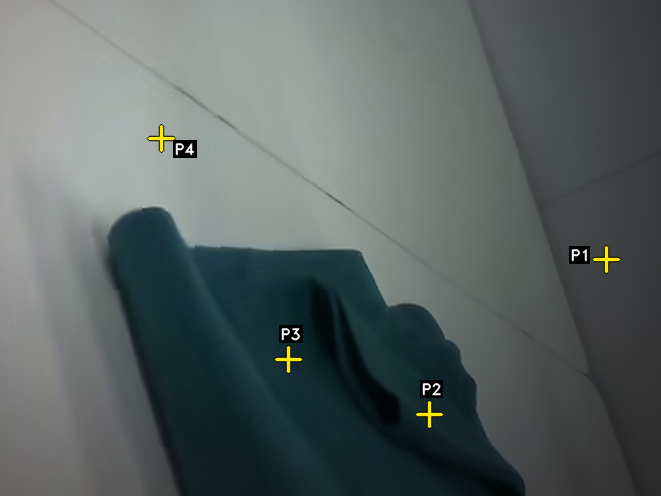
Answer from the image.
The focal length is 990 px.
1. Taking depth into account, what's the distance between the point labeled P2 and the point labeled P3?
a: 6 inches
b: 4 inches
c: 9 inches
b: 4 inches
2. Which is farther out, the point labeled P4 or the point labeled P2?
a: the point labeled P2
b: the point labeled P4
a: the point labeled P2
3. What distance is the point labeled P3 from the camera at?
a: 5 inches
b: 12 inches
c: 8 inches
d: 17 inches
d: 17 inches
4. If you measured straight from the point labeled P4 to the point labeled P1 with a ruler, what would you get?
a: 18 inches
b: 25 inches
b: 25 inches
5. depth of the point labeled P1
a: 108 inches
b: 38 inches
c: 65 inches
b: 38 inches
